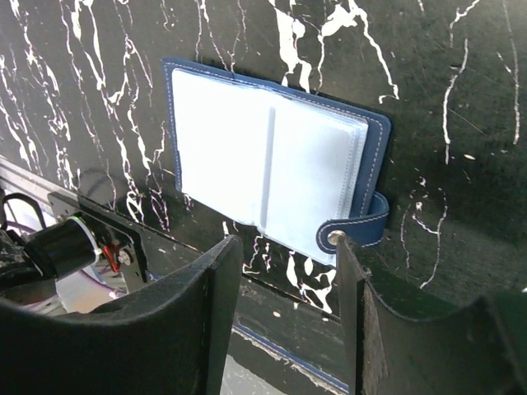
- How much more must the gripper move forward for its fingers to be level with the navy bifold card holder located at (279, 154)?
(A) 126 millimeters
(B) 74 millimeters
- B
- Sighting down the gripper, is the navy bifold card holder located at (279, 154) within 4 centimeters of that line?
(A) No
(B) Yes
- B
